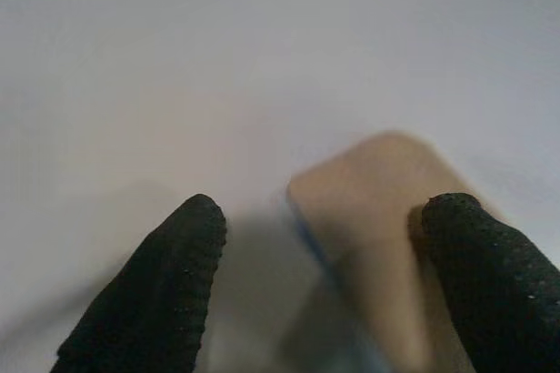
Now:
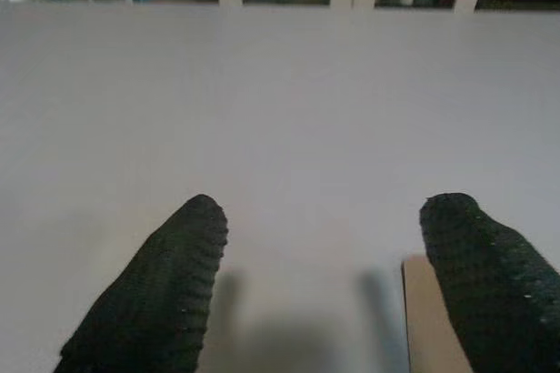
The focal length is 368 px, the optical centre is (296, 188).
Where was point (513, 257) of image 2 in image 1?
on the gripper
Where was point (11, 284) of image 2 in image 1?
out of view
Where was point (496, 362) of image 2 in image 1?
on the gripper
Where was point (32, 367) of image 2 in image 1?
out of view
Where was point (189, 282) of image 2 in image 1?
on the gripper
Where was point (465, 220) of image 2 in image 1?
on the gripper
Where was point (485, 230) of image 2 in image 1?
on the gripper
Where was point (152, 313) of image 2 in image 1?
on the gripper
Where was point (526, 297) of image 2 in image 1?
on the gripper
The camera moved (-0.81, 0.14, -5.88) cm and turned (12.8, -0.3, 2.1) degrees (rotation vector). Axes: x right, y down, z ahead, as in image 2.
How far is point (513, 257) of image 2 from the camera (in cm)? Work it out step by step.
Same point in image 1: it moves with the camera, so can't triangulate
Estimated depth: about 6.8 cm
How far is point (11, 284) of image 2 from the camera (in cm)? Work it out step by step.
Same point in image 1: out of view, so can't triangulate
Estimated depth: about 17.0 cm
